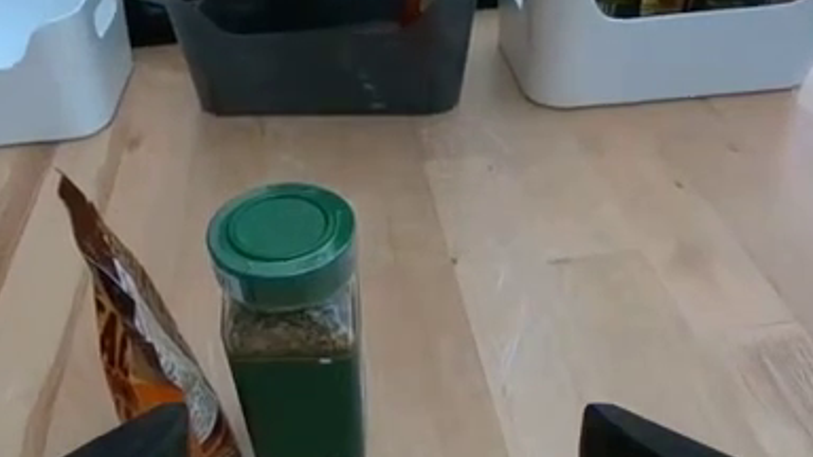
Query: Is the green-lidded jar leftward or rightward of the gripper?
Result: left
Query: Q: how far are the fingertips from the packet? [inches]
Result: 4.3
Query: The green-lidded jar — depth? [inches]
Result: 8.2
